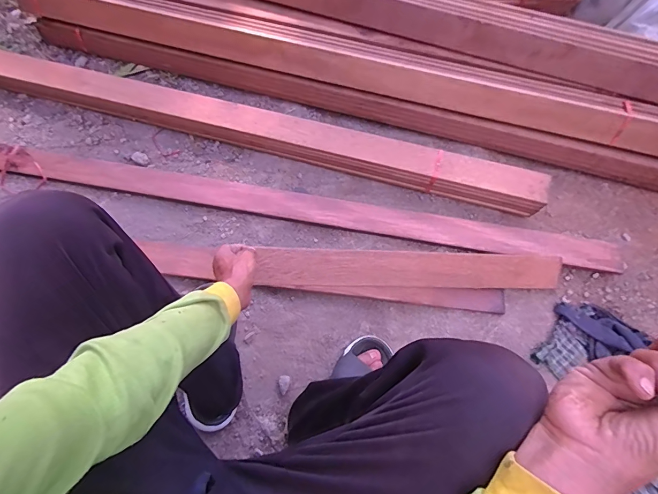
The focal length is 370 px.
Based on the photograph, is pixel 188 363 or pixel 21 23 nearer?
pixel 188 363

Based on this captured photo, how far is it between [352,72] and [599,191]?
59.6cm

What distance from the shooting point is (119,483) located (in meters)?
0.32

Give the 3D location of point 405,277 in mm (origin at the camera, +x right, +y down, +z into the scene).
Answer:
(138, 57, 695)

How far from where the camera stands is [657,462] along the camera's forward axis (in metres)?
0.24

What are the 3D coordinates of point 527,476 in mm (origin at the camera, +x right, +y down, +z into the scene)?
(132, 154, 258)

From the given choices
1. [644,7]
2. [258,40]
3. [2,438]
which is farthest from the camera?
[644,7]

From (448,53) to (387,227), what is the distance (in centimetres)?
40.6

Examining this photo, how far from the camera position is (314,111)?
2.916ft

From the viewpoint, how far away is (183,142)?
0.84 metres

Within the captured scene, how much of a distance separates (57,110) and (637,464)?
44.37 inches

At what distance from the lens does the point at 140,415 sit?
315 millimetres

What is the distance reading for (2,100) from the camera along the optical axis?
2.764 ft

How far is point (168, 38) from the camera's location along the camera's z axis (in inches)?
31.84

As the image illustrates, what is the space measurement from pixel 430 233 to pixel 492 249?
0.12 metres

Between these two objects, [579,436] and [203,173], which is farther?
[203,173]

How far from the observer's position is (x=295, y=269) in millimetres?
626

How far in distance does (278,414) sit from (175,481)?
1.085ft

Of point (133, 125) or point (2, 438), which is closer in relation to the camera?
point (2, 438)

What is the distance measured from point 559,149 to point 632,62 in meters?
0.19

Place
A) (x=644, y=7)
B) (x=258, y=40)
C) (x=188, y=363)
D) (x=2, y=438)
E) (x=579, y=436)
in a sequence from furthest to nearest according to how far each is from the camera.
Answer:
(x=644, y=7) > (x=258, y=40) > (x=188, y=363) > (x=579, y=436) > (x=2, y=438)

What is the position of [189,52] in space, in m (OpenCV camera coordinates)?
(-0.316, -0.437, 0.823)

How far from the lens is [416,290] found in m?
0.72
